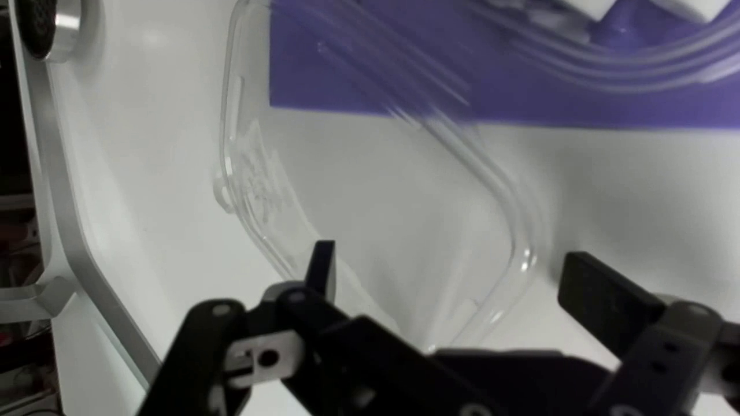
<question>Measure how far the surface at (415, 59) and the lid near (376, 185) are from each other. I need it in cm.</question>
<answer>6 centimeters</answer>
